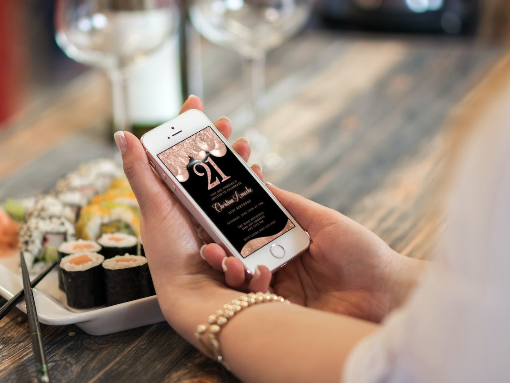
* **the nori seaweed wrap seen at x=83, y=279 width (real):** 2.7 centimetres
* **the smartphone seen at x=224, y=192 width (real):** 4.8 centimetres
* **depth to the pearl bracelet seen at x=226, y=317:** 51.8 centimetres
